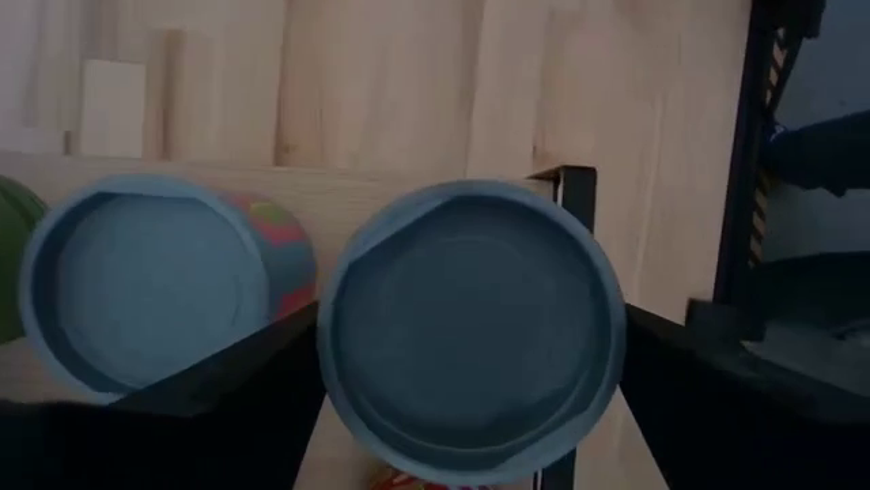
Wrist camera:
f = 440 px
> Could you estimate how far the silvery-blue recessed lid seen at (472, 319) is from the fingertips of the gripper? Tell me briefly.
That's about 6 mm.
